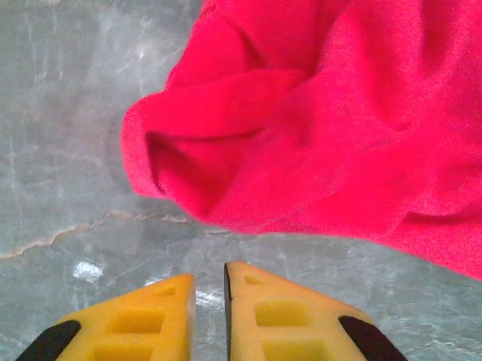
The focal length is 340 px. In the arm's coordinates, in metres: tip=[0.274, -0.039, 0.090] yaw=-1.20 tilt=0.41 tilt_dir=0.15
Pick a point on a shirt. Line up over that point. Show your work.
Shirt: at (320, 106)
Spot straight below the gripper: (196, 217)
Gap right in the picture ≈ 0.037 m
Gap up in the picture ≈ 0.050 m
Picture right, in the arm's axes = (cos(yaw), sin(yaw)) = (cos(-1.20), sin(-1.20)) = (0.362, -0.932)
Picture up, in the arm's axes = (-sin(yaw), cos(yaw)) = (0.932, 0.362)
Move = gap right · picture right + gap up · picture up = 0.037 · (0.362, -0.932) + 0.050 · (0.932, 0.362) = (0.060, -0.016) m
New position = tip + move = (0.274, -0.039) + (0.060, -0.016) = (0.334, -0.055) m
Distance to move = √(0.060² + (-0.016)²) = 0.062 m
Already lined up (within 0.02 m)? 0.062 ≥ 0.02, so no
